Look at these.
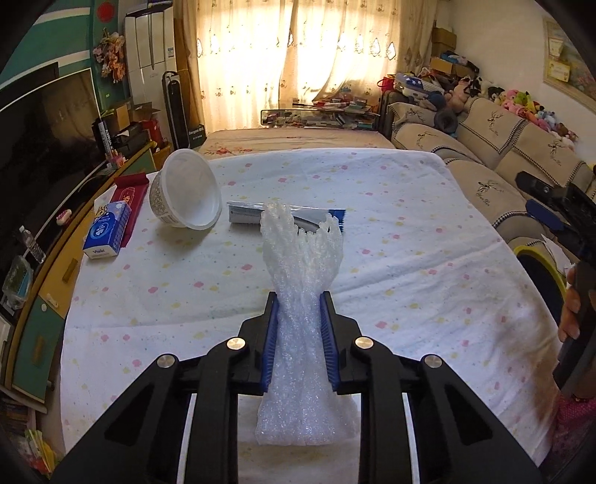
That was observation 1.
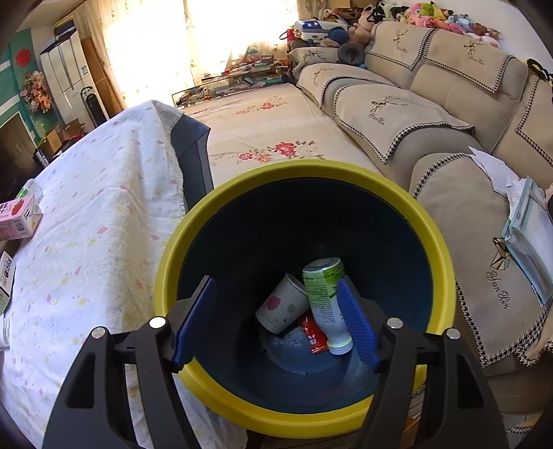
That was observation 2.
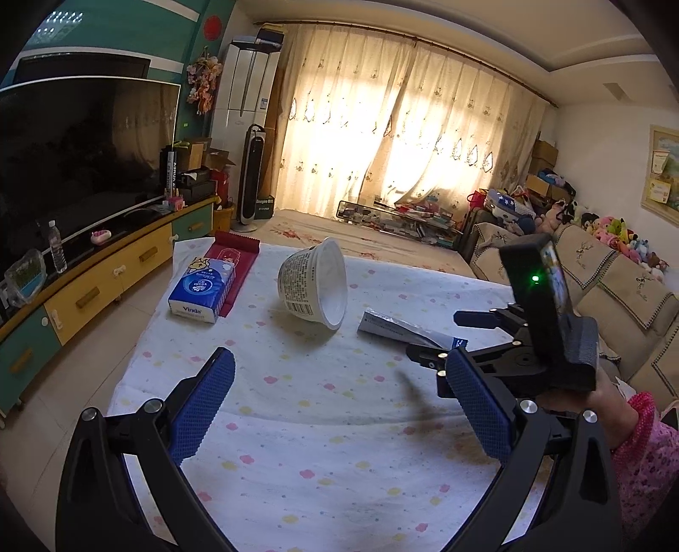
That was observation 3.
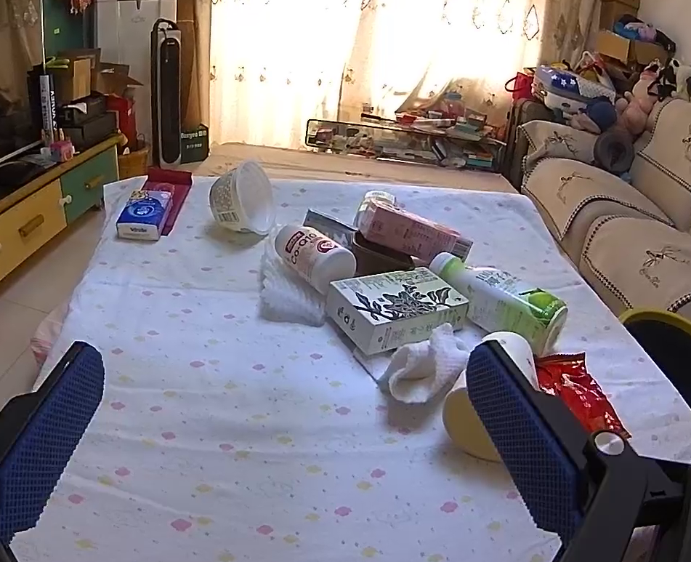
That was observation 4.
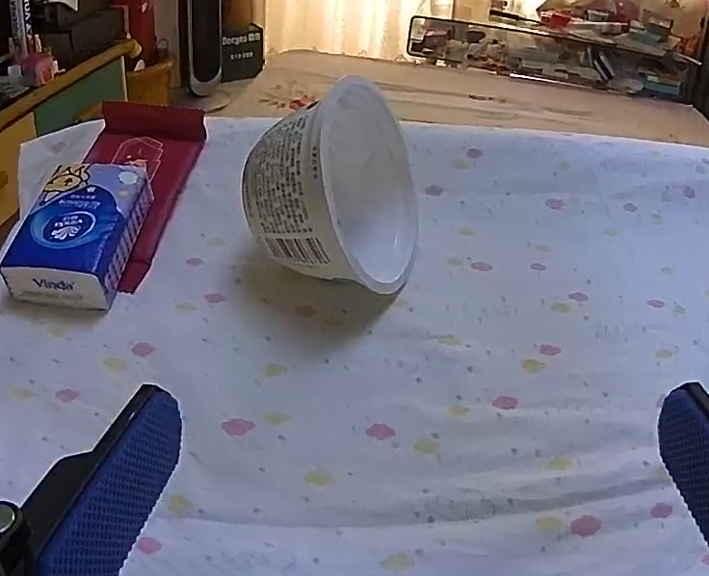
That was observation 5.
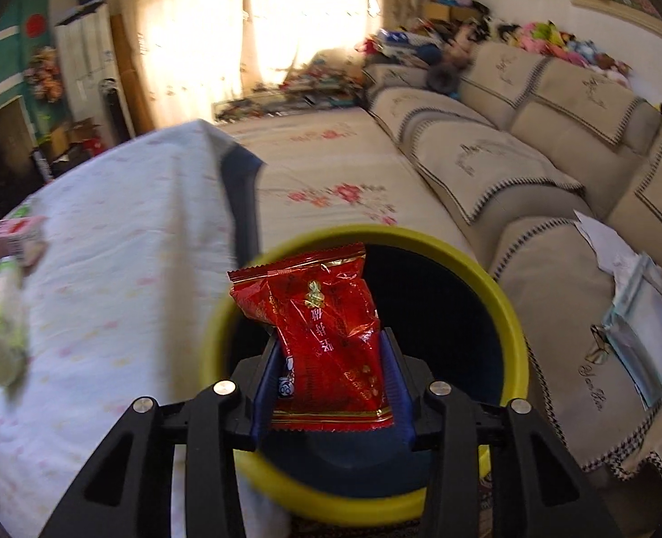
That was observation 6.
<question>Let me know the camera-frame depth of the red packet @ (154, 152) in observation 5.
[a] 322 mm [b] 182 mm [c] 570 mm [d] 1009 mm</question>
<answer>a</answer>
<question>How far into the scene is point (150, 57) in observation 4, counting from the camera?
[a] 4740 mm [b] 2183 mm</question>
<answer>b</answer>
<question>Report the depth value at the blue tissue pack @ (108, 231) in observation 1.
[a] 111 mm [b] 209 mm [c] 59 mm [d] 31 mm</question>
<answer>b</answer>
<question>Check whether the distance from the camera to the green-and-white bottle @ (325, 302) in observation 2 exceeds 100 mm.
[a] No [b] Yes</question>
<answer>b</answer>
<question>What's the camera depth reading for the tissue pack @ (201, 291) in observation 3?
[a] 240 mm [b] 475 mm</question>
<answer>a</answer>
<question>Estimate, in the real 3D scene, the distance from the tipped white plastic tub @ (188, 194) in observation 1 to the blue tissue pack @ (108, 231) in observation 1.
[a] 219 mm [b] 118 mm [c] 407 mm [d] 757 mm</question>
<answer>b</answer>
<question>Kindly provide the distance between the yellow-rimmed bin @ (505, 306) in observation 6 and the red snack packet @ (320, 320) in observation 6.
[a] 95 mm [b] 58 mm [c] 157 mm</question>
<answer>c</answer>
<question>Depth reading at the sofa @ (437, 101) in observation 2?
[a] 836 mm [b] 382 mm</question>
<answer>a</answer>
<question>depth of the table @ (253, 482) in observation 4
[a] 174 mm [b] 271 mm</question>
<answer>b</answer>
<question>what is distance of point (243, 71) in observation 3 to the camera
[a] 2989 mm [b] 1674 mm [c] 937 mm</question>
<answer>b</answer>
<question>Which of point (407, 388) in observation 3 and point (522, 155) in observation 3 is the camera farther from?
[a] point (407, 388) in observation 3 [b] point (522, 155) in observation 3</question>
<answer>b</answer>
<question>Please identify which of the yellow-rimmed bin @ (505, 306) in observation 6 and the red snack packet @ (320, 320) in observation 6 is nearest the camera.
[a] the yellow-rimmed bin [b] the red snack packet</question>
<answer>b</answer>
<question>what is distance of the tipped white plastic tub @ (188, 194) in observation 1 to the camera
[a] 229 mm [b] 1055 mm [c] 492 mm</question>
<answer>a</answer>
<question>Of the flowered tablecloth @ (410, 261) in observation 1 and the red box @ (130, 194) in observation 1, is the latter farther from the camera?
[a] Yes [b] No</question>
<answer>a</answer>
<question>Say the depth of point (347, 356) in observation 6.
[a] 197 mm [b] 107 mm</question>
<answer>b</answer>
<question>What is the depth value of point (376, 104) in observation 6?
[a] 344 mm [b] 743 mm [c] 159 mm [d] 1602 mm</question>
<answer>d</answer>
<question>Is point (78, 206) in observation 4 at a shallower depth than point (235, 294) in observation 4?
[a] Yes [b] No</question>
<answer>b</answer>
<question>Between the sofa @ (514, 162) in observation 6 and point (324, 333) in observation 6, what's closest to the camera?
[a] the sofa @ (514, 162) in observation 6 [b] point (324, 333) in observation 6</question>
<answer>b</answer>
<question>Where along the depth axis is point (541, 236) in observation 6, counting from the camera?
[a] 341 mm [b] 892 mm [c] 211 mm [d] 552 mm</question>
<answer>d</answer>
